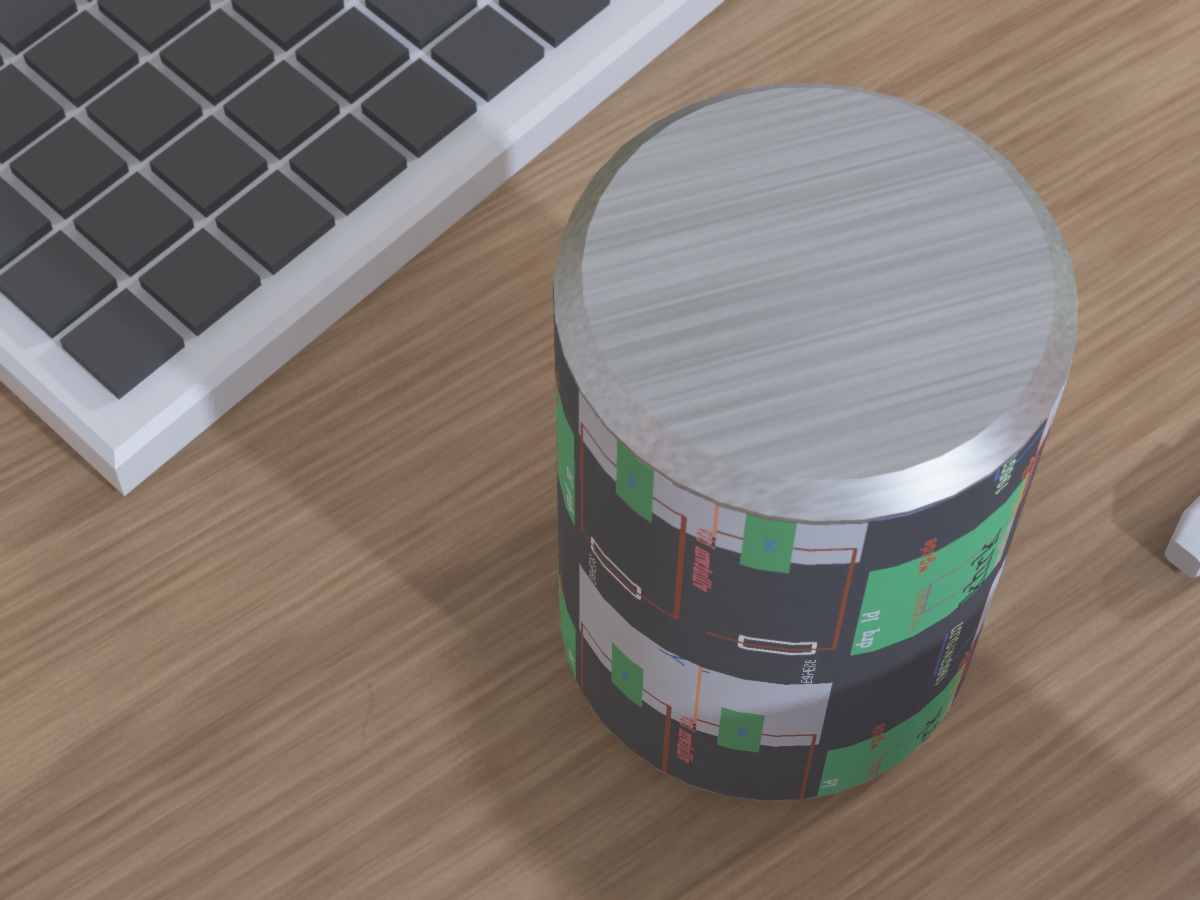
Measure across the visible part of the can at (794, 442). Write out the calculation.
Real size ≈ 7.3 cm
Edge pixels: (556, 447), (1046, 437)
Apparent size = √((1046 - 556)² + (447 - 437)²) = 490 px
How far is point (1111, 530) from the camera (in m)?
0.432
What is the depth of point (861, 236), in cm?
33.1
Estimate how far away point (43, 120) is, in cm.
45.7
